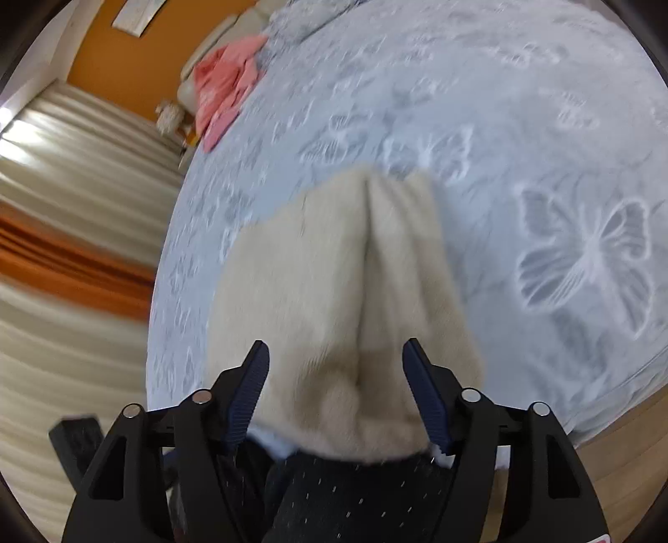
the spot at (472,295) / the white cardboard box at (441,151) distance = No white cardboard box in this image.
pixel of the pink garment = (225,84)
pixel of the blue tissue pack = No blue tissue pack in view.
